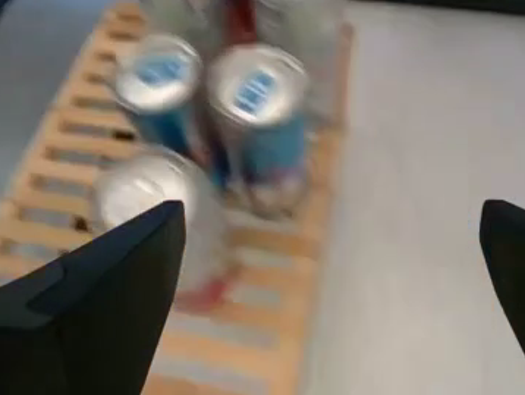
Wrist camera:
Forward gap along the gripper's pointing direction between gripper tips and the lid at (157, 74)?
15.5 centimetres
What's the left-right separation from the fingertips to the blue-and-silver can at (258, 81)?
Left by 2.4 centimetres
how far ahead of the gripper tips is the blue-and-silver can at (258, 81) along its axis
14.8 centimetres
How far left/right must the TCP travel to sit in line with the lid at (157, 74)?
Left by 7.9 centimetres
